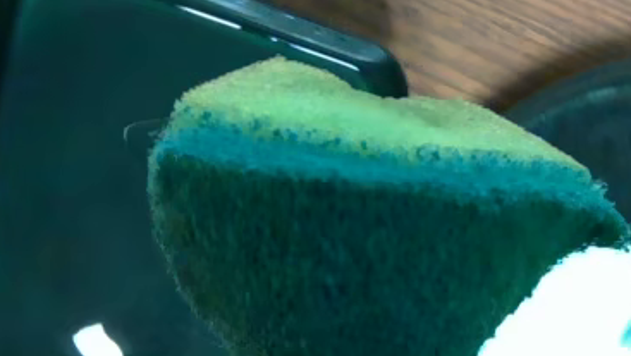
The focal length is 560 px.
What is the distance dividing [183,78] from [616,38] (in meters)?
0.244

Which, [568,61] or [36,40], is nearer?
[36,40]

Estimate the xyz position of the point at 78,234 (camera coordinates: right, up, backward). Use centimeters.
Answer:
(-11.6, -2.8, -28.1)

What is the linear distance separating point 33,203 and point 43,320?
59mm

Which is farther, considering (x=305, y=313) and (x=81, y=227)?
(x=81, y=227)

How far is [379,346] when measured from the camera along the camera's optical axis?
60mm

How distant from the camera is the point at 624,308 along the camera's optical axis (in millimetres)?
331

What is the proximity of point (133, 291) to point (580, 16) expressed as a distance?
0.287 meters

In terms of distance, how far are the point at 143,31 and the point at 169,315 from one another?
0.141m

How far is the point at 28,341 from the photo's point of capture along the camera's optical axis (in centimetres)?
28.2

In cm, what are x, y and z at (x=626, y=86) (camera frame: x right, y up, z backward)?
(18.0, 5.3, -31.3)

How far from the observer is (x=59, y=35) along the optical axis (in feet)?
0.887

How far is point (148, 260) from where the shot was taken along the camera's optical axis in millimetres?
287

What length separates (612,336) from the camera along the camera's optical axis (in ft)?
1.089

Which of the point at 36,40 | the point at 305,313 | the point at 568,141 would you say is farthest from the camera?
the point at 568,141

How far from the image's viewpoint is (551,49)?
0.313 meters

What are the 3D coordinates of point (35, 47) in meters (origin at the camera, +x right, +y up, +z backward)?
(-0.128, 0.059, -0.269)

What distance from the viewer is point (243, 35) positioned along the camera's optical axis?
0.283 m

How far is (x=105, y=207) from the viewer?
281 millimetres

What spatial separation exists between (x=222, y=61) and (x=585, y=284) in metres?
0.245

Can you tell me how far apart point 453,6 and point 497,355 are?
0.660 feet

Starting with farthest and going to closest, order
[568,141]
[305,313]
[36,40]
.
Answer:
1. [568,141]
2. [36,40]
3. [305,313]

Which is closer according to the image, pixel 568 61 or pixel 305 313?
pixel 305 313
